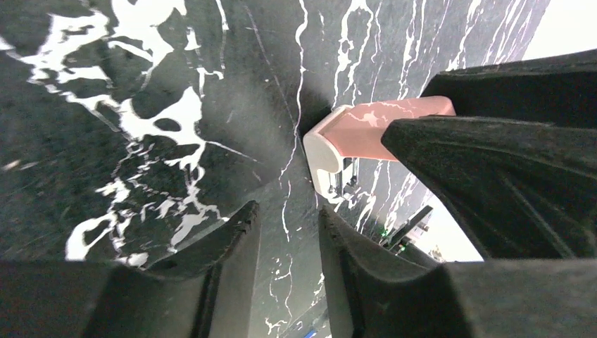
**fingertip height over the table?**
1.9 cm.

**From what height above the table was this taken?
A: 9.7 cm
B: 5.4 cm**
A

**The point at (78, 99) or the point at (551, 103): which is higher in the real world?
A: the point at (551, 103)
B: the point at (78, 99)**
A

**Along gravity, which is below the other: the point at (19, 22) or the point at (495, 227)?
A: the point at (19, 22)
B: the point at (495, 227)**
A

